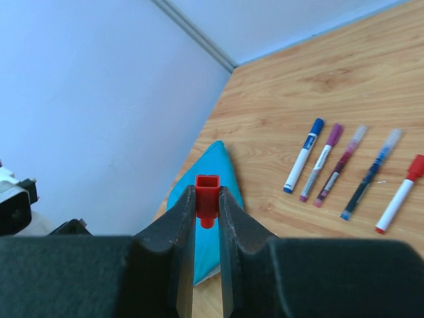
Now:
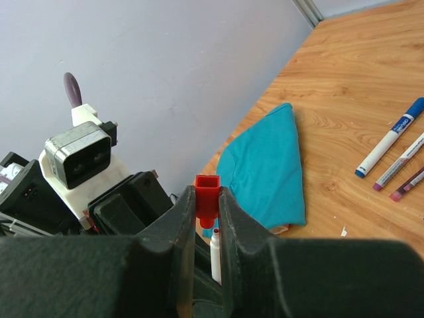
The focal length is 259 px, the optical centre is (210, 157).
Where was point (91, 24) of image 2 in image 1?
[14, 94]
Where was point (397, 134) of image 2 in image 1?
[308, 151]
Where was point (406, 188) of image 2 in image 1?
[323, 194]
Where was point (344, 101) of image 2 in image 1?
[265, 131]
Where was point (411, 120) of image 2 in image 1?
[315, 137]
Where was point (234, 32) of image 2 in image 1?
[161, 86]
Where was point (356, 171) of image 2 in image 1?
[284, 189]
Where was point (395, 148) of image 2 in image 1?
[309, 163]
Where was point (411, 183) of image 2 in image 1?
[326, 189]
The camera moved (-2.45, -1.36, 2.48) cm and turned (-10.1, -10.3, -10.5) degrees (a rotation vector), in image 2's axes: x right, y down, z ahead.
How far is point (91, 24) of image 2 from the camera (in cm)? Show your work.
In image 1: (14, 94)
Lens distortion: small
Without the rotation = (14, 94) rotated by (10.1, 10.3, 10.5) degrees = (86, 23)
Shift in x = 86 - 91 = -5 px, too small to triangulate
Depth by eye ≈ 63.9 cm
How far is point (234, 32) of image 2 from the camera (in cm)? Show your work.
In image 1: (161, 86)
Lens distortion: small
Without the rotation = (161, 86) rotated by (10.1, 10.3, 10.5) degrees = (225, 31)
Shift in x = 225 - 234 = -9 px, too small to triangulate
Depth by eye ≈ 75.9 cm
